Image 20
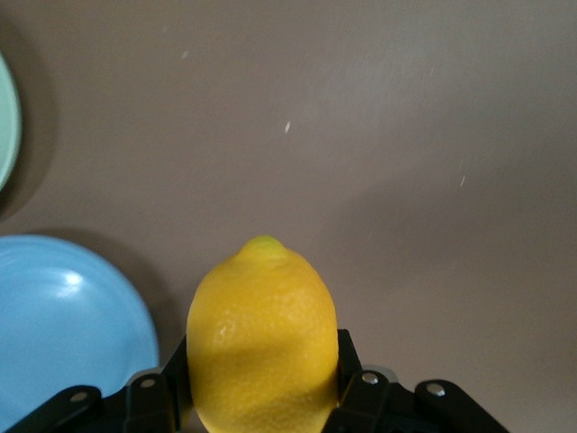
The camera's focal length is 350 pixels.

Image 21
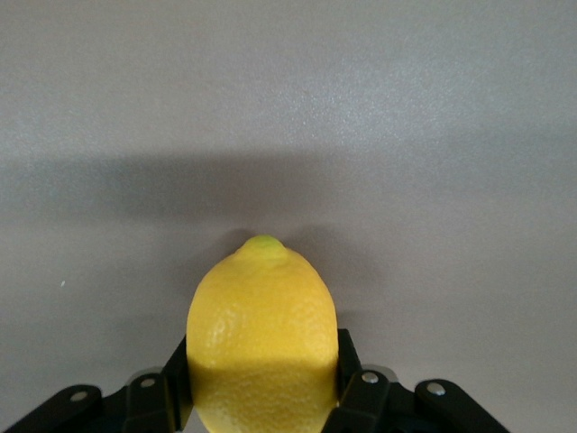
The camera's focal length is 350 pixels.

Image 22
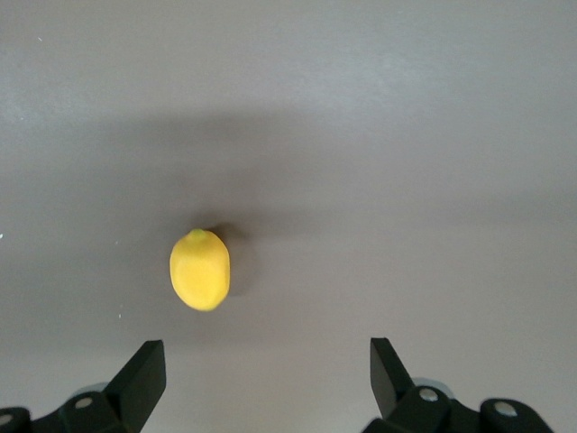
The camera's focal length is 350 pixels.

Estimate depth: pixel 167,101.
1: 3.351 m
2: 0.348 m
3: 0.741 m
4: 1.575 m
2: 0.348 m
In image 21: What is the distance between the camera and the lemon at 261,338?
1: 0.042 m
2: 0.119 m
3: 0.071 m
2: 0.119 m
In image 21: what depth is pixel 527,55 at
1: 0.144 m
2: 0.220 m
1: 0.144 m
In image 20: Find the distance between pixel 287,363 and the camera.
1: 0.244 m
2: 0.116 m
2: 0.116 m
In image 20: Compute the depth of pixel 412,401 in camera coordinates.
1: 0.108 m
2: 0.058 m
1: 0.108 m
